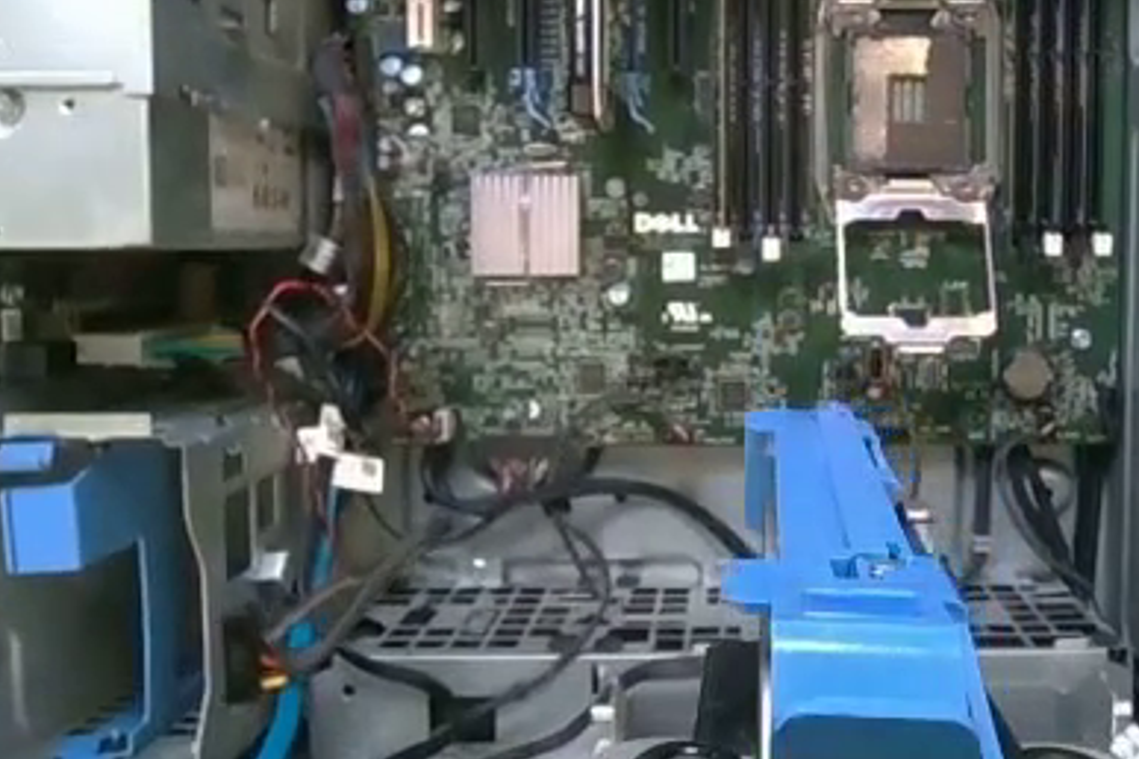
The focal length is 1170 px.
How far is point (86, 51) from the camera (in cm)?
33.7
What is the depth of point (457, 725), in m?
0.42
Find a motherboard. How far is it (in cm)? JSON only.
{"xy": [734, 30], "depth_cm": 48.7}
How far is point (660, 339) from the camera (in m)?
0.50
